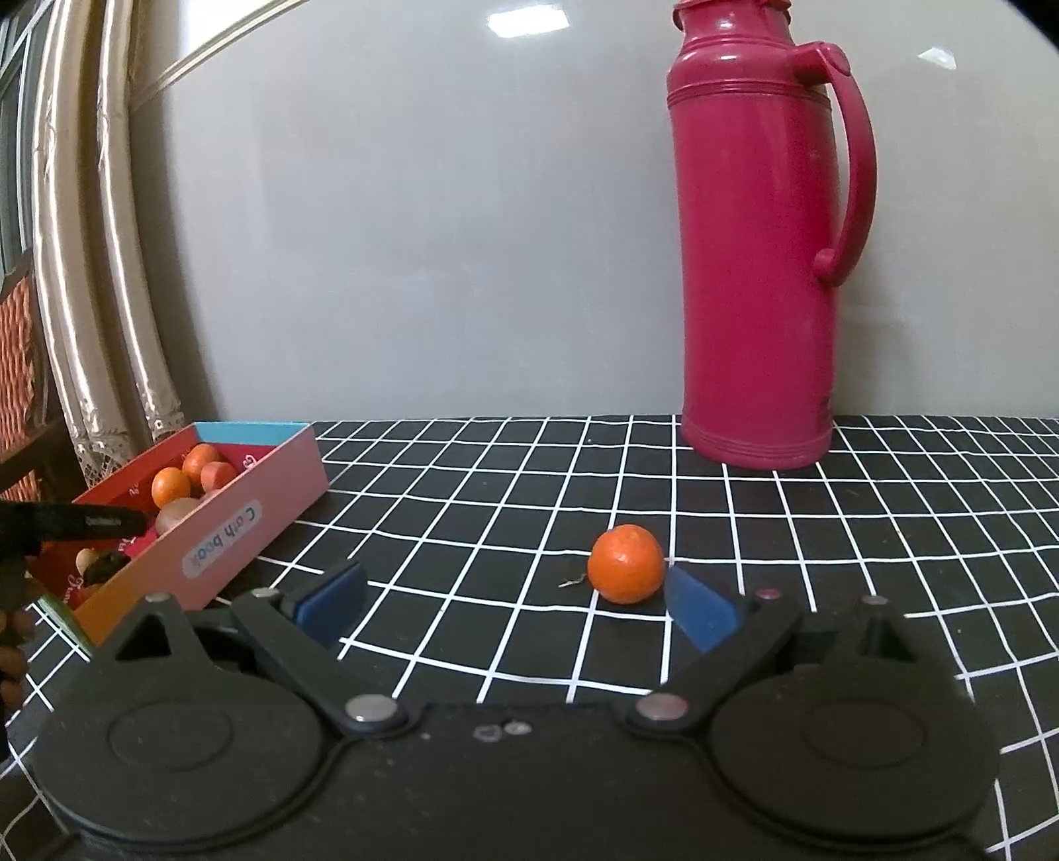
Is the orange near (627, 563) nearer to the camera than the white label near (248, 518), or the other way round?
Answer:
The orange
Would a 0.025 meters slot accommodate the orange near (627, 563) widthwise? (Y/N)
Answer:
N
